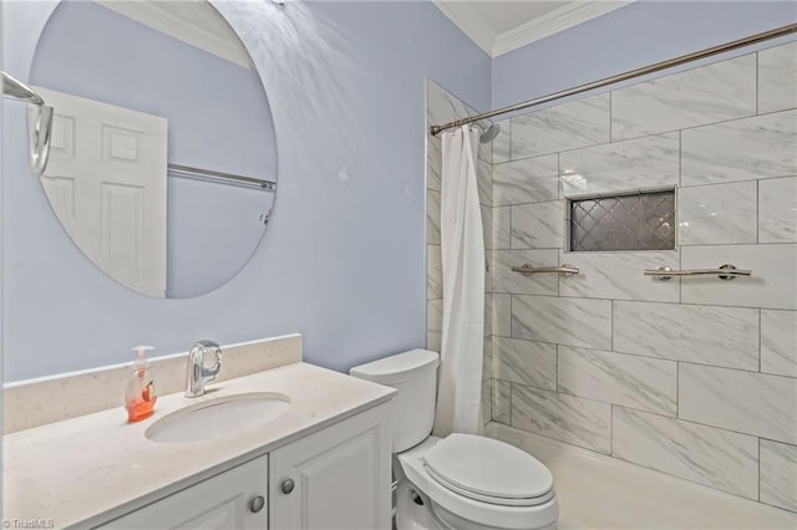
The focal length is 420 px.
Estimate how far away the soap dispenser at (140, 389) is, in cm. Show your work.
Endpoints: (140, 345), (140, 421)
Physical size: about 18.9 cm
Apparent size = 421 - 345 = 76 px
Depth = focal length * physical size / apparent size = 420 * 18.9 / 76 = 104.4 cm
